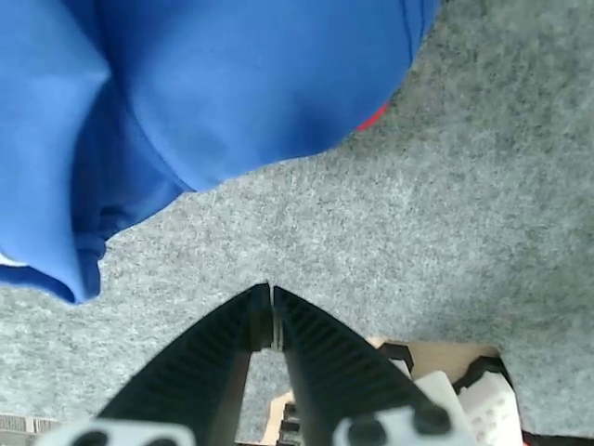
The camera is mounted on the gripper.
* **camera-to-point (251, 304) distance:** 4.7 in
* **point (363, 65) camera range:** 4.7 in
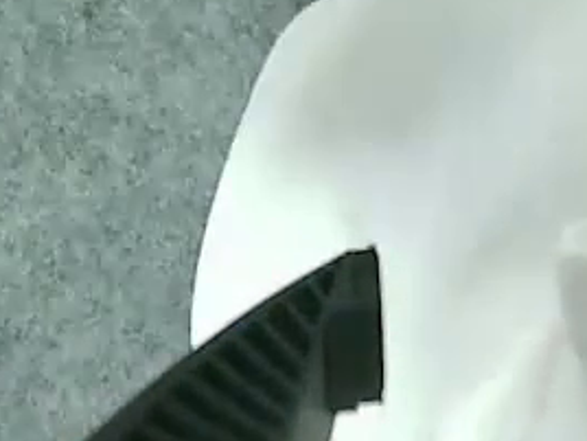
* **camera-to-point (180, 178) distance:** 9.5 in
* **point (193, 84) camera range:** 9.4 in
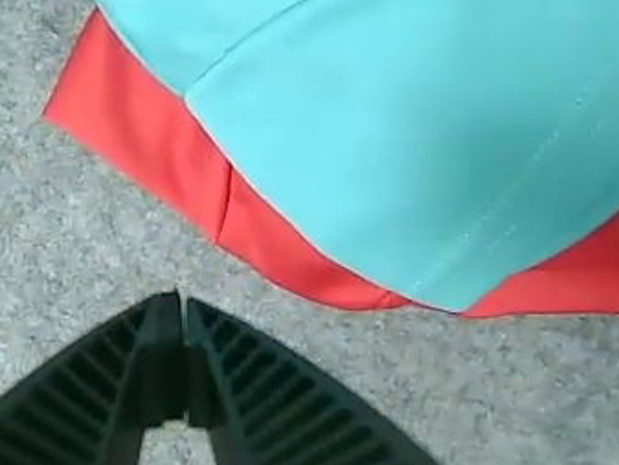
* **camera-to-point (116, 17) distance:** 9.0 in
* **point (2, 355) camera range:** 11.5 in
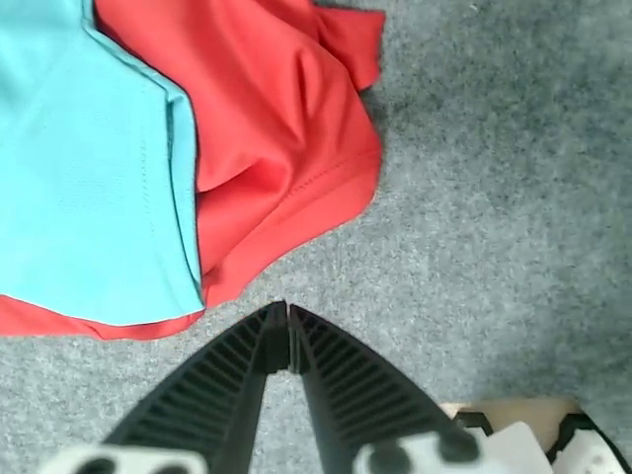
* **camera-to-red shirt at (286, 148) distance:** 6.4 in
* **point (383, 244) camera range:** 8.9 in
